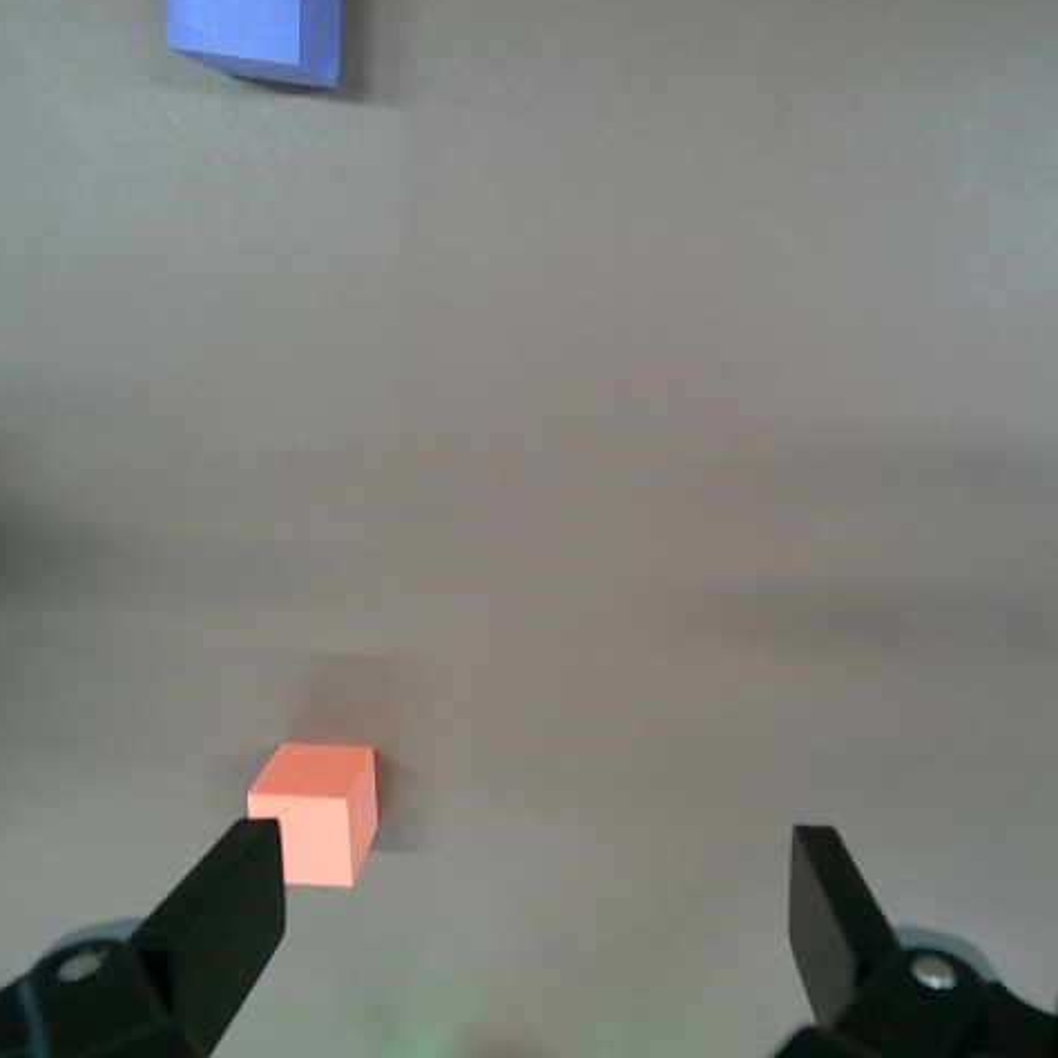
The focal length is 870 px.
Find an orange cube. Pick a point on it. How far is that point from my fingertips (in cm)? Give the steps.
Where the fingertips would meet: pixel (544, 840), depth ≈ 16.4 cm
Orange cube: pixel (313, 809), depth ≈ 51.4 cm
Forward = object depth − fingertip depth = 51.4 − 16.4 = 35.0 cm
Right of the fingertips ≈ -16.1 cm
Down from the fingertips ≈ 11.0 cm
Distance = √(forward² + right² + down²) = √(35.0² + (-16.1)² + 11.0²) = 40.1 cm
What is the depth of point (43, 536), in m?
0.521
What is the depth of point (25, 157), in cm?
45.4
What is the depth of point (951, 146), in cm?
45.2
